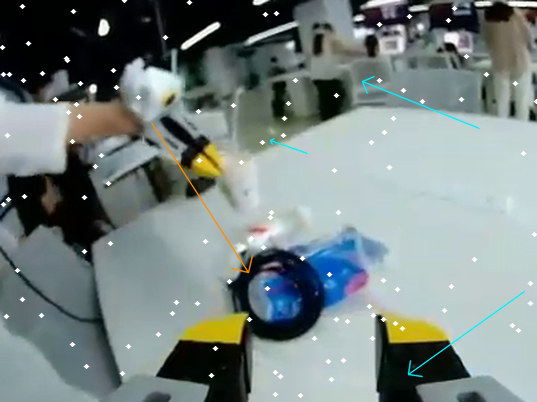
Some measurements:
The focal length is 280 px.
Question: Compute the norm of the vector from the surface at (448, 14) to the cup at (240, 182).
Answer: 343.5cm

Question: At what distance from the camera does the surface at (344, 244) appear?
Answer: 34.4cm

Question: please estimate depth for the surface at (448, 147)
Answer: 61.0cm

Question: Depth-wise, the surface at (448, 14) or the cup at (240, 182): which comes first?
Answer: The cup at (240, 182)

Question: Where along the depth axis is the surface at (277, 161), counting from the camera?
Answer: 82.0cm

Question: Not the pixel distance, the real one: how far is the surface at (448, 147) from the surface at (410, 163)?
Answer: 14.4cm

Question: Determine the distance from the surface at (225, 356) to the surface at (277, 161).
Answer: 76.3cm

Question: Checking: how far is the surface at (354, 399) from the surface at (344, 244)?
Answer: 19.2cm

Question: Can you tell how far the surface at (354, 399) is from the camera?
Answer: 20.8cm

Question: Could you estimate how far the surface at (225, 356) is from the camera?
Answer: 7.6cm

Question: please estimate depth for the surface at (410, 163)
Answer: 59.1cm

